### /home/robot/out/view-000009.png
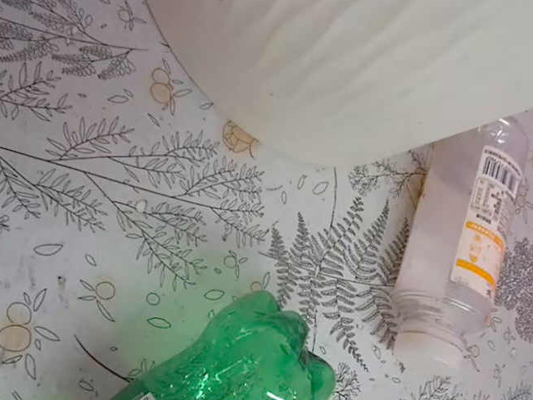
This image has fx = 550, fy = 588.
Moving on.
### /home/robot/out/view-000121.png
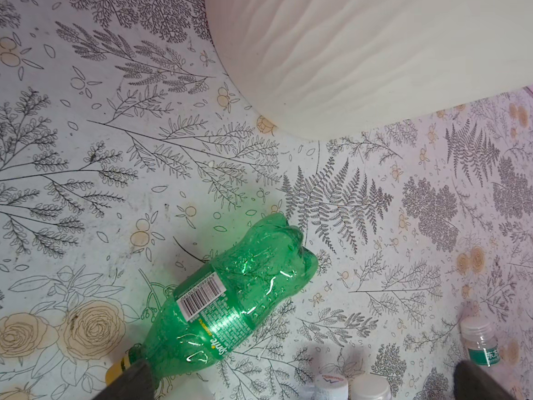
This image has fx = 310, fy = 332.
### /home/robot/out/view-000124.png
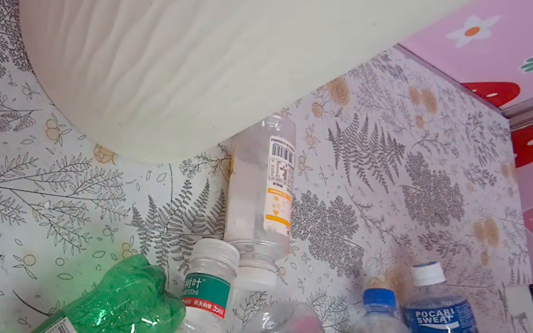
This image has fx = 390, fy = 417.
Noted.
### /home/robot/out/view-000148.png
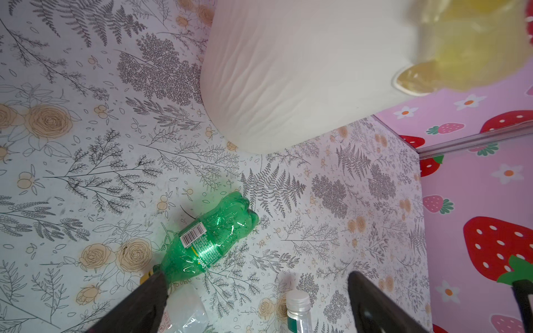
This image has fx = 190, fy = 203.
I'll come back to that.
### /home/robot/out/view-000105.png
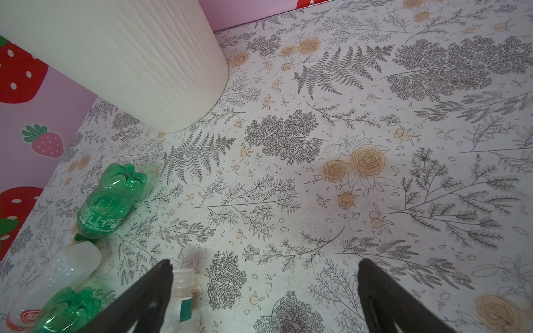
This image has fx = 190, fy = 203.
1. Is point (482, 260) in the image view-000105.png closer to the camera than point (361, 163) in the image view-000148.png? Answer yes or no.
Yes
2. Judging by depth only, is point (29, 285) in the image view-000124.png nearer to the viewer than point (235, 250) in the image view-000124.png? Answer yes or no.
Yes
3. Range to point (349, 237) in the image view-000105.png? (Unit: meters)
0.218 meters
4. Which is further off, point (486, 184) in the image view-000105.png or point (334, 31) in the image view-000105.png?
Point (334, 31) in the image view-000105.png
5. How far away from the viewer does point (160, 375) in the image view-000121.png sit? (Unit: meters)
0.227 meters
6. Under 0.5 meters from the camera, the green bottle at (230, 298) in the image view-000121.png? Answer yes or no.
Yes
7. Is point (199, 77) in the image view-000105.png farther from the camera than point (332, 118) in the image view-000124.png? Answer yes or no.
No
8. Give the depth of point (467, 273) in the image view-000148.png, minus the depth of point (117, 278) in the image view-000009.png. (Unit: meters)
0.331 meters
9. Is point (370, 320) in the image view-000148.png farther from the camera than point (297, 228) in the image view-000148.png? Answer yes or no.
No
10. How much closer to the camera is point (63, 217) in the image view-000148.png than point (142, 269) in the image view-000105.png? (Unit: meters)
0.075 meters
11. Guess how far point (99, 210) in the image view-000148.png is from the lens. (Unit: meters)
0.235 meters
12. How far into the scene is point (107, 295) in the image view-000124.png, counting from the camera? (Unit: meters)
0.225 meters
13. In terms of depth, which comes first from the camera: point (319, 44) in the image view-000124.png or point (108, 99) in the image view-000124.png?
Point (319, 44) in the image view-000124.png
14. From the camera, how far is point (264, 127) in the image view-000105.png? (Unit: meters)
0.317 meters
